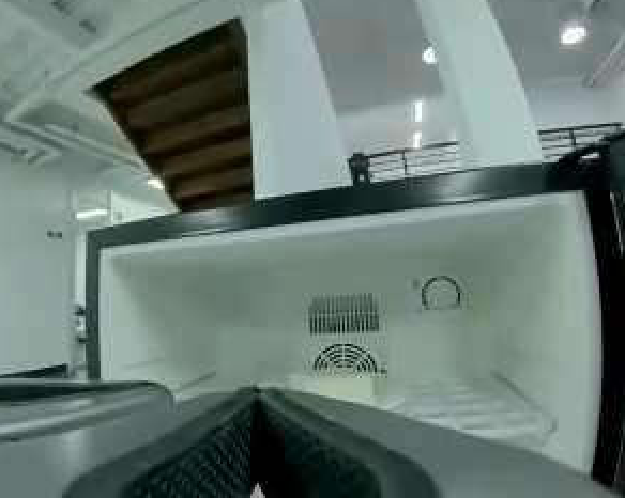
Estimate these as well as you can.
Estimate the distance between the camera and the spot at [294, 347].
Answer: 45.2 centimetres.
Which is nearest the camera out of the spot at [37, 16] and the spot at [354, 274]?
Answer: The spot at [354, 274].
distance camera the spot at [401, 325]
Answer: 43.0 centimetres.
Camera-wise, the spot at [227, 360] or the spot at [155, 71], which is closer?
Answer: The spot at [227, 360].
depth of the spot at [431, 278]
Answer: 42.9 centimetres.
What is the direct line distance between the spot at [401, 325] and the spot at [227, 360]?
Answer: 25.3 centimetres.
Measure how far the spot at [294, 347] and the spot at [155, 71] are from each other.
Answer: 306.6 centimetres.
What is the true 3D distance from the spot at [354, 274] to the spot at [37, 16]?
Answer: 311.3 centimetres.
